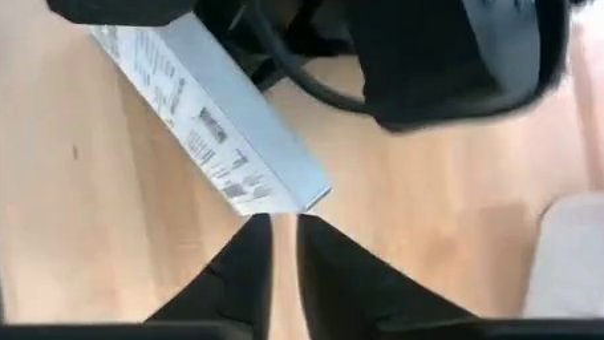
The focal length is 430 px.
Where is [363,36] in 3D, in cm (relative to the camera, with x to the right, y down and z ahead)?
(1.5, -3.4, 11.3)

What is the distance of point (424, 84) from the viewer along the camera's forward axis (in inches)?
4.12

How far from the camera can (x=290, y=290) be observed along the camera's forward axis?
0.22 m

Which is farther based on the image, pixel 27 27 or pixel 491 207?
pixel 491 207

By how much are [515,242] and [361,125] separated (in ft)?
0.35

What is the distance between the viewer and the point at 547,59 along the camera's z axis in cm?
11.4

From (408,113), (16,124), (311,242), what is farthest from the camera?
(16,124)

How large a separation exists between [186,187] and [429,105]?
133mm

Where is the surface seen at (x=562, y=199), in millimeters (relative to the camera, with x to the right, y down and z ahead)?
(142, 16, 255)

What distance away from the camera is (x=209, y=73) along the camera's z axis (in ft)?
0.39

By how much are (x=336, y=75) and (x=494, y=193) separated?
108mm

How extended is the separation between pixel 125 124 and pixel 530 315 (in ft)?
0.75

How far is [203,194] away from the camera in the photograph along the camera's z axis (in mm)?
206

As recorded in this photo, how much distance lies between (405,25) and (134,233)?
15.3 centimetres

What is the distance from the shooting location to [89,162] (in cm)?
19.3

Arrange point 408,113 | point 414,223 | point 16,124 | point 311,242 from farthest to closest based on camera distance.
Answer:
point 414,223
point 16,124
point 408,113
point 311,242

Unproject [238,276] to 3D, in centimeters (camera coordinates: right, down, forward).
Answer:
(-1.1, 1.8, 7.0)

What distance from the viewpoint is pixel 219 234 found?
0.682 feet

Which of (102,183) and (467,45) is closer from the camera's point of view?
(467,45)

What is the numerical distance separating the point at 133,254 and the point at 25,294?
0.05 metres

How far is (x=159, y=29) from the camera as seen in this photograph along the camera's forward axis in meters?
0.12

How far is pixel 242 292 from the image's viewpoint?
66 millimetres

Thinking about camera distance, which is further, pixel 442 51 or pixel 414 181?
pixel 414 181
